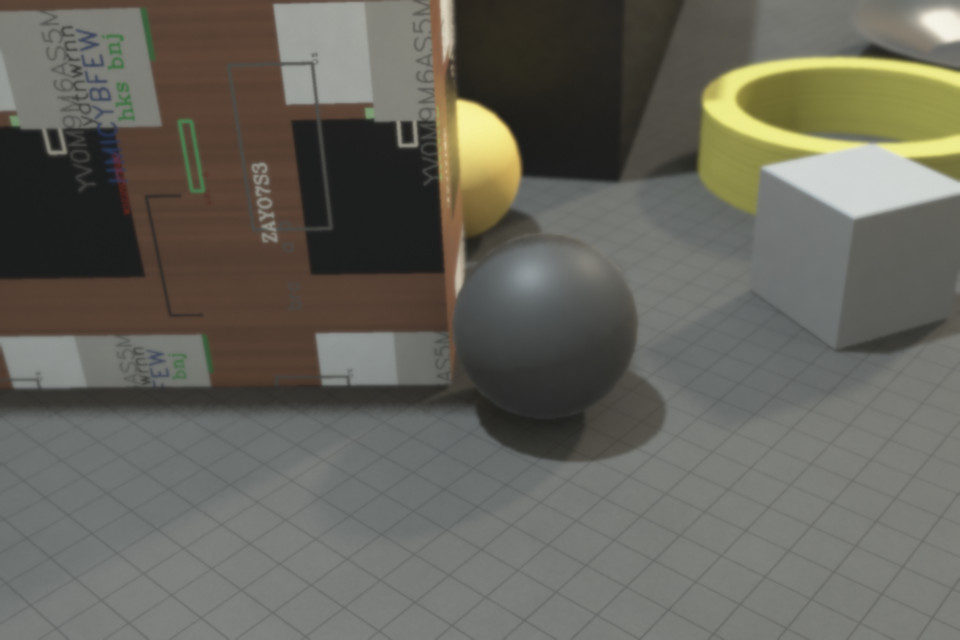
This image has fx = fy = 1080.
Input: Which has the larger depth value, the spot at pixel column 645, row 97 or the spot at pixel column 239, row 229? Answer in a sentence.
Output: The spot at pixel column 645, row 97 is more distant.
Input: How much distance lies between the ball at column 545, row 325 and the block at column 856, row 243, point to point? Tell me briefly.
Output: approx 8.0 cm
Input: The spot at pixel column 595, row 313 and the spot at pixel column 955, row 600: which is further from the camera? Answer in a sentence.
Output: The spot at pixel column 595, row 313 sits farther back.
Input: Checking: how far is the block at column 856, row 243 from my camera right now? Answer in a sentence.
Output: I'd estimate 24.4 cm.
